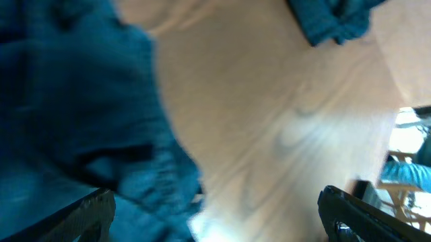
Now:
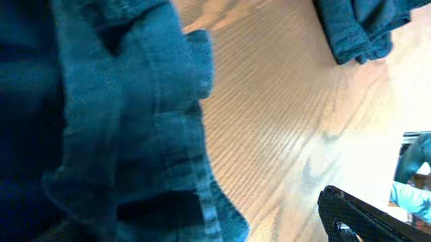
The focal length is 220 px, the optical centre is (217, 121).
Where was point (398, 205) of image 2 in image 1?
[420, 188]
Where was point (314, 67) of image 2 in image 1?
[284, 51]
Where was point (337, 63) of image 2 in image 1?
[311, 45]
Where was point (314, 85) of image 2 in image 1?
[285, 67]
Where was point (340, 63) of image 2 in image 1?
[314, 45]
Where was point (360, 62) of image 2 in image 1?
[338, 42]
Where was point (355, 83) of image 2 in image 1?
[335, 63]
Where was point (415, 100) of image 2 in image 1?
[410, 76]
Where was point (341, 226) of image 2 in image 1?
on the gripper
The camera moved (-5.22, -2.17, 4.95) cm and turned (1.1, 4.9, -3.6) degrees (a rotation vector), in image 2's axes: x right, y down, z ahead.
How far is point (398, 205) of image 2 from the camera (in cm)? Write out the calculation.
Same point in image 1: (420, 188)
Lens distortion: small
Without the rotation = (420, 188) rotated by (-1.1, -4.9, 3.6) degrees = (384, 199)
Shift in x = 384 − 398 = -14 px
Pixels from centre = 384 − 217 = 167 px
Depth = (focal length × move right − pixels from centre × move ahead) / shift = (220 × (-5.22) − 167 × 4.95) / (-14) = (-1148.4 − 826.65) / (-14) = -1975.05 / (-14) = 141.1 cm
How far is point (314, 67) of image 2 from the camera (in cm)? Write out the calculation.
Same point in image 1: (284, 51)
Lens distortion: small
Without the rotation = (284, 51) rotated by (-1.1, -4.9, 3.6) degrees = (268, 61)
Shift in x = 268 − 314 = -46 px
Pixels from centre = 268 − 217 = 51 px
Depth = (focal length × move right − pixels from centre × move ahead) / shift = (220 × (-5.22) − 51 × 4.95) / (-46) = (-1148.4 − 252.45) / (-46) = -1400.85 / (-46) = 30.5 cm
